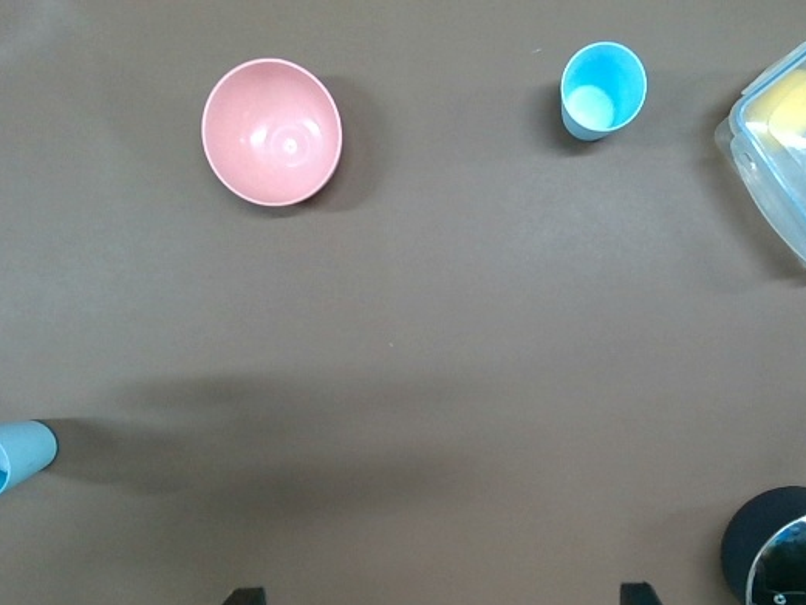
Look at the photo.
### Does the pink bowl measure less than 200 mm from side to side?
yes

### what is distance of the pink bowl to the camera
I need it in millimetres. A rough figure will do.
598

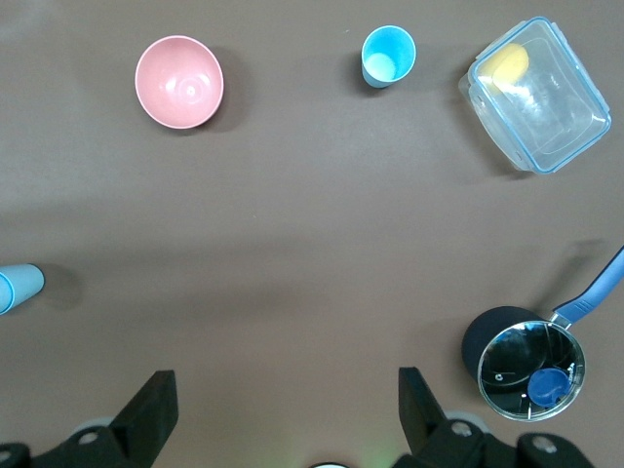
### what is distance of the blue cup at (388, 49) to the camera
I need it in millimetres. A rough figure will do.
581

